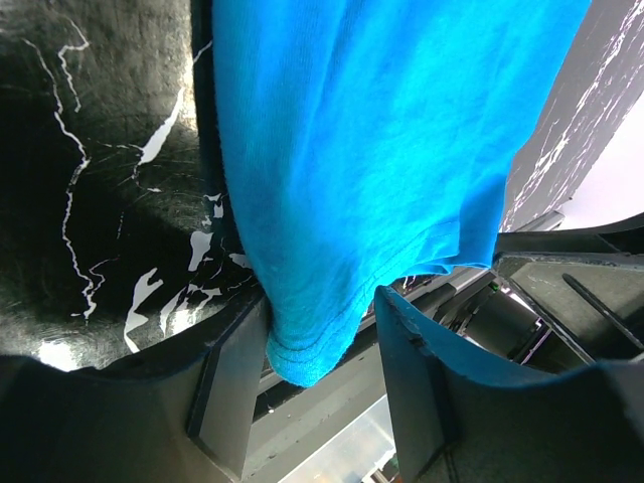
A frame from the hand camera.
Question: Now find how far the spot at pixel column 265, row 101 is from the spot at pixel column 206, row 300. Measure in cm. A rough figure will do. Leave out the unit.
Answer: 7

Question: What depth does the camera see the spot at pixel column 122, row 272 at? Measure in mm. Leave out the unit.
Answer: 102

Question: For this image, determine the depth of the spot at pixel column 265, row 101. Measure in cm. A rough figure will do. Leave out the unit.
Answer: 9

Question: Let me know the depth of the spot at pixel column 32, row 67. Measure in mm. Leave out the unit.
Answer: 66

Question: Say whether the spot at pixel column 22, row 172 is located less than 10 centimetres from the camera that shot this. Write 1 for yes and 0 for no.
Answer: 1

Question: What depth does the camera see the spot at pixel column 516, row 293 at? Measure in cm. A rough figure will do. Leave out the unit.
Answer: 21

